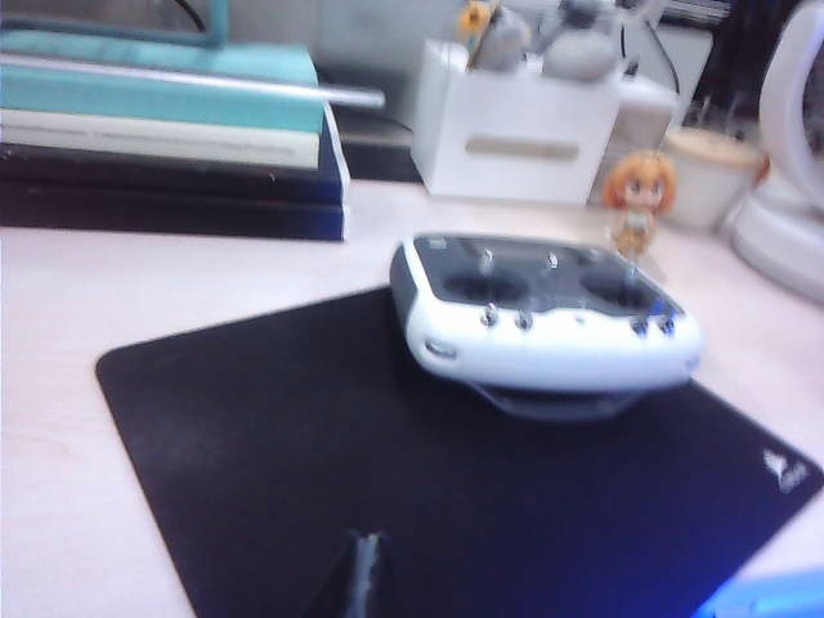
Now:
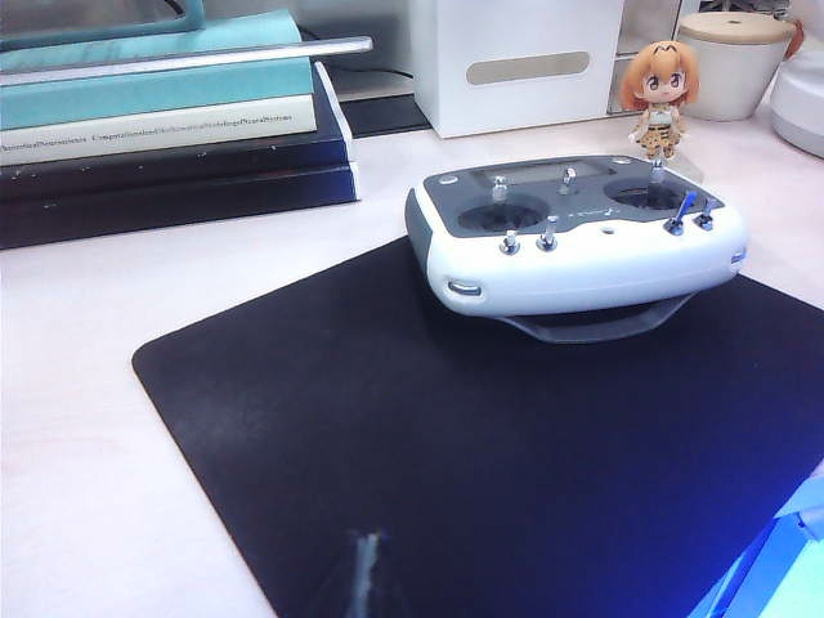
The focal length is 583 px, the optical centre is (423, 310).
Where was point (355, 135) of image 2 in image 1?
[352, 179]
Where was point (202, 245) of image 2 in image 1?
[184, 258]
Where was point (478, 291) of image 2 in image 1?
[453, 355]
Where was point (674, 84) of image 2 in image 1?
[653, 192]
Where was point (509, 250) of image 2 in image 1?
[489, 322]
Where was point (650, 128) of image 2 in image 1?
[626, 226]
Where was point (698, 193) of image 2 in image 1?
[665, 300]
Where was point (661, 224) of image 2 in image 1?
[628, 321]
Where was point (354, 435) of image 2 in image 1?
[312, 478]
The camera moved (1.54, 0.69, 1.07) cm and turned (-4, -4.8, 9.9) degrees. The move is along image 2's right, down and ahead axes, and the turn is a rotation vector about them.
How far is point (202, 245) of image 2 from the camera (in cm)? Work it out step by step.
In image 1: (184, 258)
Lens distortion: small
With the camera's turn undone = (184, 258) rotated by (4, 4.8, -9.9) degrees = (229, 256)
Shift in x = 229 - 202 = 27 px
Pixels from centre = 229 - 423 = -194 px
Depth = (focal length · move right - pixels from centre · move ahead) / shift = (583 · 1.54 - (-194) · 1.07) / 27 = (897.82 - (-207.58)) / 27 = 1105.4 / 27 = 40.9 cm
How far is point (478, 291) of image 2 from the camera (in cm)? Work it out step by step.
In image 1: (453, 355)
Lens distortion: small
With the camera's turn undone = (453, 355) rotated by (4, 4.8, -9.9) degrees = (506, 305)
Shift in x = 506 - 478 = 28 px
Pixels from centre = 506 - 423 = 83 px
Depth = (focal length · move right - pixels from centre · move ahead) / shift = (583 · 1.54 - 83 · 1.07) / 28 = (897.82 - 88.81) / 28 = 809.01 / 28 = 28.9 cm
